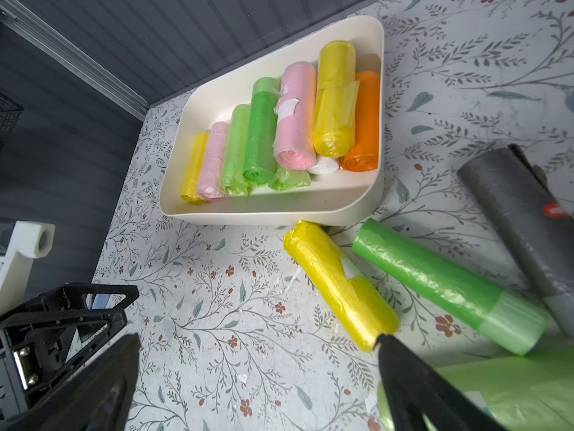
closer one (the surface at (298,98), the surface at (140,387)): the surface at (298,98)
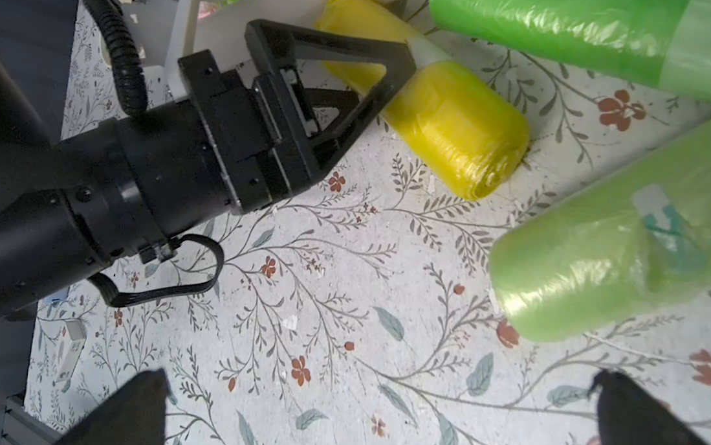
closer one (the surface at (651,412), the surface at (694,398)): the surface at (651,412)
